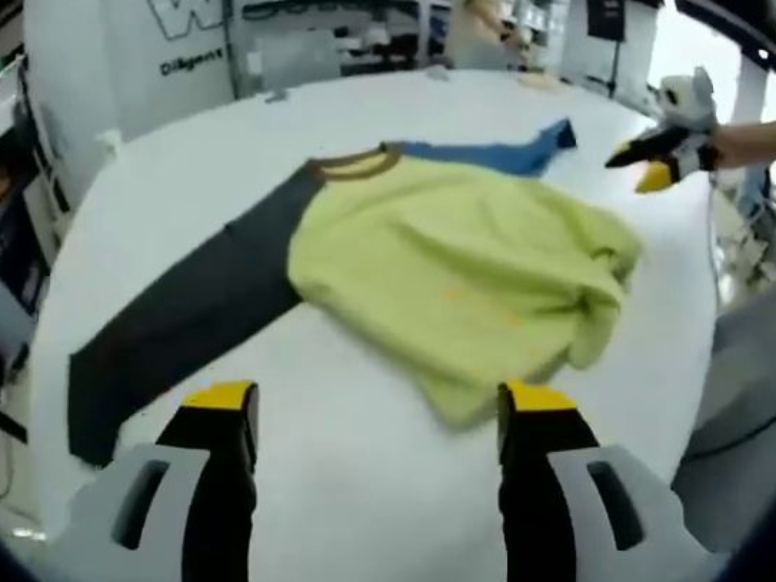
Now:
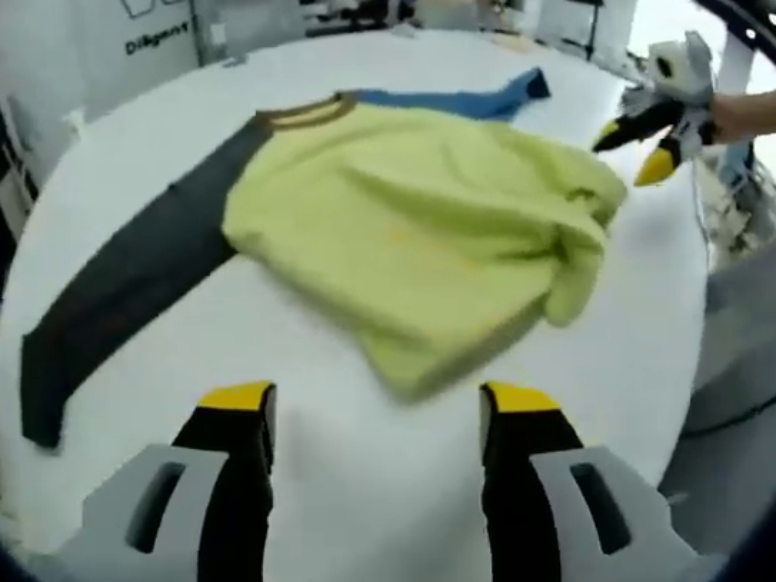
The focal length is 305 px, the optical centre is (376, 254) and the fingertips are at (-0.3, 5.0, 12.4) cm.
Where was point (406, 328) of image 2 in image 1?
[456, 371]
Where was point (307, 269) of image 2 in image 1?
[373, 320]
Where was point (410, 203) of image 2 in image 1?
[454, 259]
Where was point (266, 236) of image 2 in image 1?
[335, 288]
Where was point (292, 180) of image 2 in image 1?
[348, 234]
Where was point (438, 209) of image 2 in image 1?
[478, 266]
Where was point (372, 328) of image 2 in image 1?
[429, 372]
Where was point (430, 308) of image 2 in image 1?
[476, 357]
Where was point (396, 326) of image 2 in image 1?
[448, 370]
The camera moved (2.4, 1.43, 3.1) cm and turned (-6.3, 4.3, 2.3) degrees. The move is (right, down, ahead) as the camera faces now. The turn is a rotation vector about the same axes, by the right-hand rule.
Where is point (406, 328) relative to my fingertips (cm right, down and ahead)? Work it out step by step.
Match in image 1: (456, 371)
Lens distortion: too large to triangulate
Estimated depth ~ 15.6 cm
Right of the camera = (x - centre x) * depth / focal length = (406 - 376) * 15.6 / 305 = 1.5 cm
Down from the camera = (y - centre y) * depth / focal length = (328 - 254) * 15.6 / 305 = 3.8 cm
From the fingertips = (right, down, depth) - fingertips = (1.5, 3.8, 15.6) - (-0.3, 5.0, 12.4) = (1.8, -1.2, 3.2) cm
Between the fingers? no
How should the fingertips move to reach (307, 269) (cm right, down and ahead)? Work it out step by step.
Match in image 1: (373, 320)
Lens distortion: small
Corrected for the turn = (373, 320) rotated by (6.3, -4.3, -2.3) degrees = (352, 286)
Parallax in x = 352 - 307 = 45 px
Pixels from centre = 352 - 376 = -24 px
Depth = (focal length * move right - pixels from centre * move ahead) / parallax = (305 * 2.4 - (-24) * 3.1) / 45 = (732 - (-74.4)) / 45 = 806.4 / 45 = 17.9 cm
Right of the camera = (x - centre x) * depth / focal length = (307 - 376) * 17.9 / 305 = -4.0 cm
Down from the camera = (y - centre y) * depth / focal length = (269 - 254) * 17.9 / 305 = 0.9 cm
From the fingertips = (right, down, depth) - fingertips = (-4.0, 0.9, 17.9) - (-0.3, 5.0, 12.4) = (-3.7, -4.1, 5.5) cm
Between the fingers? no
